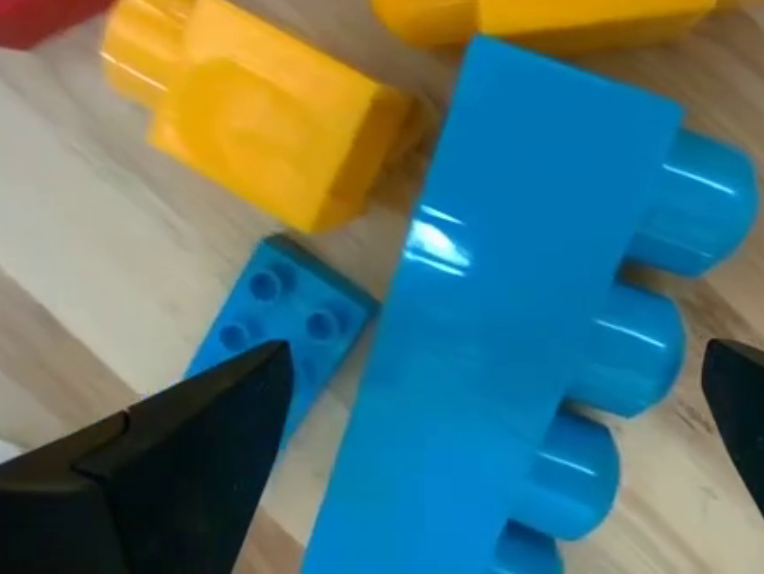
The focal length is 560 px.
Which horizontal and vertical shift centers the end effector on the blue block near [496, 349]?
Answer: left: 0.1 in / up: 0.2 in
